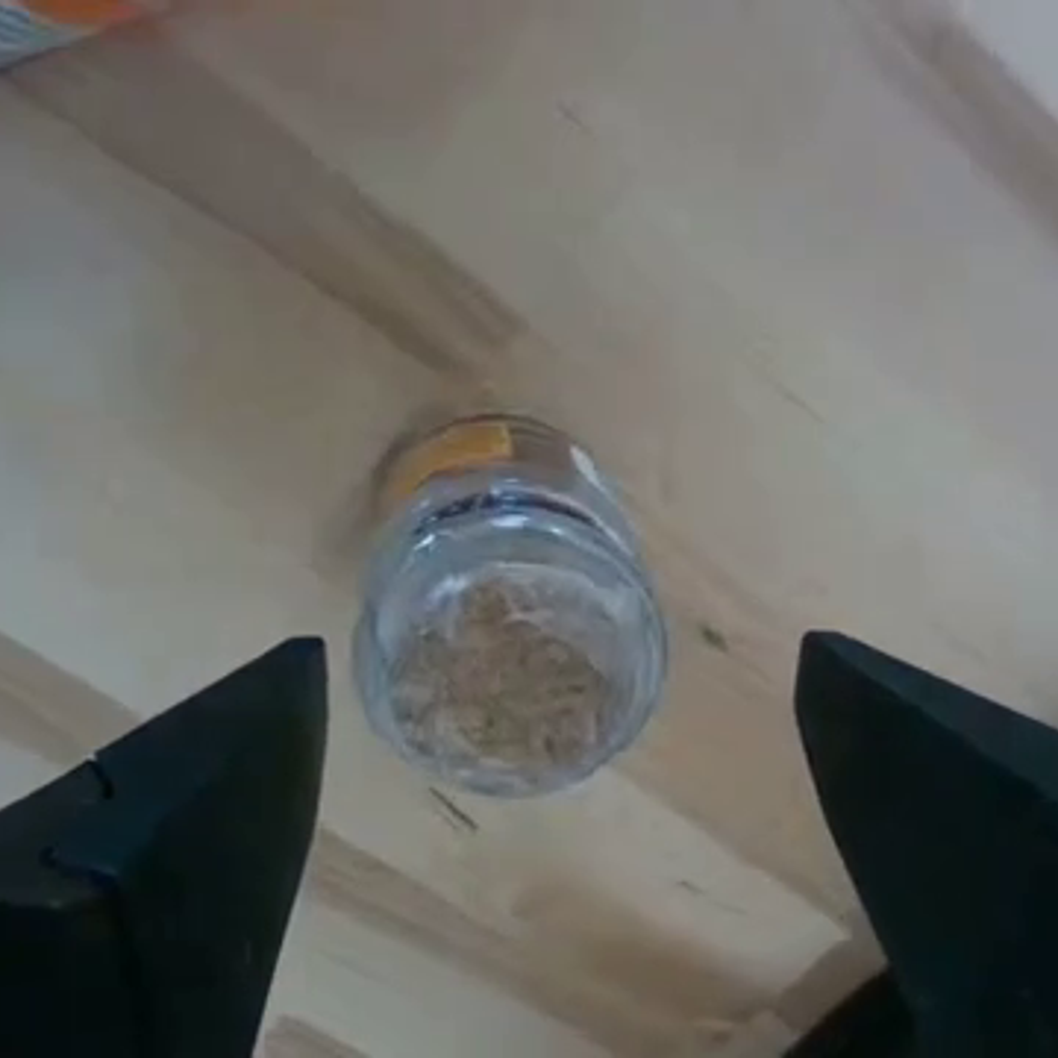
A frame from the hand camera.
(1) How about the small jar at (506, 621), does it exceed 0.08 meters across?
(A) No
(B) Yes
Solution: A
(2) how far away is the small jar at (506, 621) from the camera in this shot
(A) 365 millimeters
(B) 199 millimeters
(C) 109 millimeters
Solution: C
